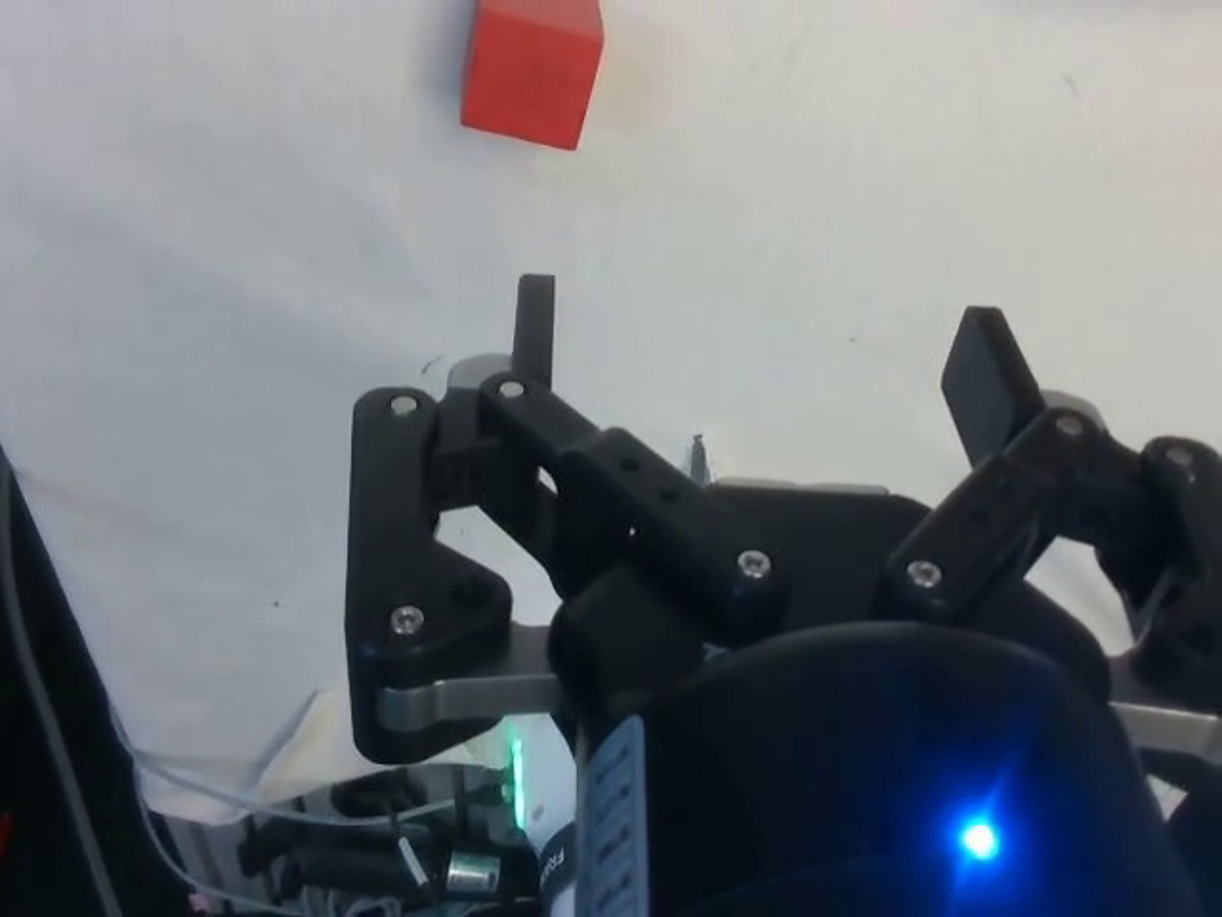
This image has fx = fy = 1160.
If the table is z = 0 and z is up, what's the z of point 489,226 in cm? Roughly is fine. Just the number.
0
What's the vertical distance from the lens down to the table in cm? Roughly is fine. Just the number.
51
